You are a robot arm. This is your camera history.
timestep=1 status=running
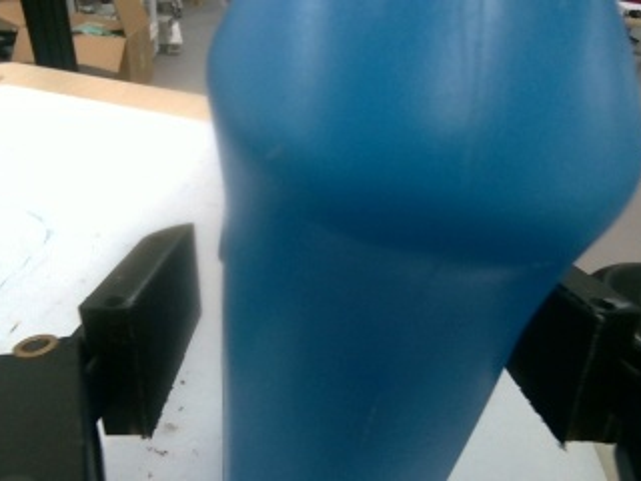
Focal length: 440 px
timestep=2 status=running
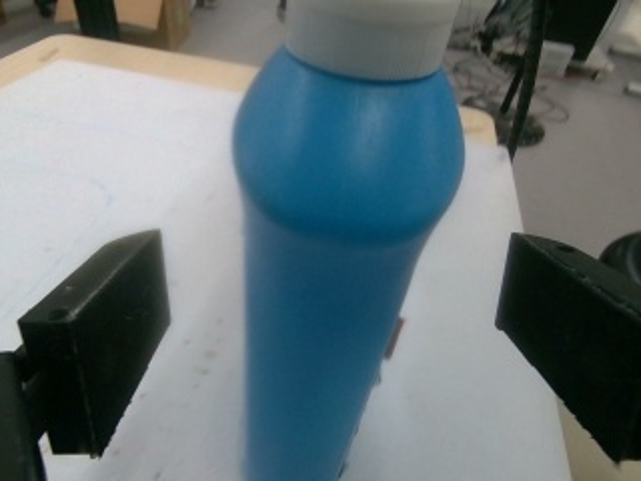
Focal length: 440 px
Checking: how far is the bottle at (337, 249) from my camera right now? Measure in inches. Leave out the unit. 3.4
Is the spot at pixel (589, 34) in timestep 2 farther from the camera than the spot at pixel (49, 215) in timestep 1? Yes.
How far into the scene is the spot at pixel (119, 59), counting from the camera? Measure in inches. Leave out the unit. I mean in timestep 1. 76.5
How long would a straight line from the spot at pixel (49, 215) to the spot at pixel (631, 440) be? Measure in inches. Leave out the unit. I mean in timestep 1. 11.9
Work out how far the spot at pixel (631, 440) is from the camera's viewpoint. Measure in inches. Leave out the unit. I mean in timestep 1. 2.9
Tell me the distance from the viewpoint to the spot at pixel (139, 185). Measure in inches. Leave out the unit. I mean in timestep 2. 12.9
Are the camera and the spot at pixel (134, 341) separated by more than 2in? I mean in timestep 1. Yes.
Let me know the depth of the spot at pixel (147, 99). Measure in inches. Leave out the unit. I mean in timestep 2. 17.1
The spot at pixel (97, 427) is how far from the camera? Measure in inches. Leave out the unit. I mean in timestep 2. 2.8
